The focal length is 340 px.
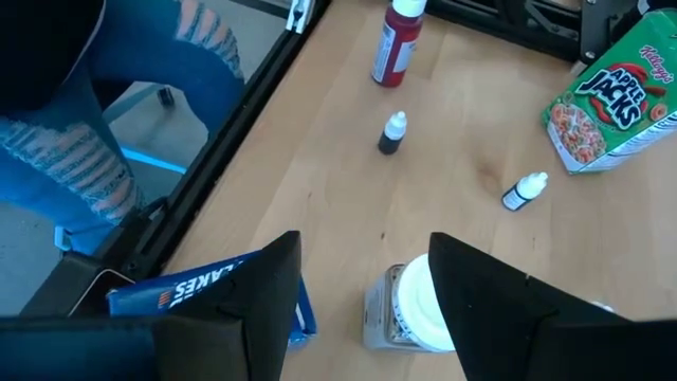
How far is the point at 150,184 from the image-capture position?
3.771 ft

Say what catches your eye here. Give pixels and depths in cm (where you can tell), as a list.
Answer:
- white-lidded jar (407, 311): 15.6 cm
- blue cereal box (204, 283)

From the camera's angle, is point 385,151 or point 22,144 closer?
point 385,151

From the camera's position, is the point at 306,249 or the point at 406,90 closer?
the point at 306,249

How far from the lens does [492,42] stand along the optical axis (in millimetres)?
409

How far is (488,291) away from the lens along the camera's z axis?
73mm

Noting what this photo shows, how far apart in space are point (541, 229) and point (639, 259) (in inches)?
3.48

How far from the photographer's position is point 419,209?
0.983 feet

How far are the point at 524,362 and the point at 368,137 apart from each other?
0.915 feet

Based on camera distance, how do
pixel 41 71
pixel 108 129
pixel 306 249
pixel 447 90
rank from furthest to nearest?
pixel 108 129
pixel 41 71
pixel 447 90
pixel 306 249

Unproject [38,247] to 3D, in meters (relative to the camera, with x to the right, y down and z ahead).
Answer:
(-0.896, 0.176, 1.022)

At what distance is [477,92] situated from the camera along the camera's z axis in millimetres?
370

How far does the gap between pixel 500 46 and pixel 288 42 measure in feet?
0.83

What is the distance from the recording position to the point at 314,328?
0.14 meters

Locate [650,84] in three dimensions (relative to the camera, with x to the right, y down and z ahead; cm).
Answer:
(23.7, -7.9, 25.8)

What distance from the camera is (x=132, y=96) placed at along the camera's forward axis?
1.16 meters

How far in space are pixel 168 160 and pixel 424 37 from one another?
1.05m

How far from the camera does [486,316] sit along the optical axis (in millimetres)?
74
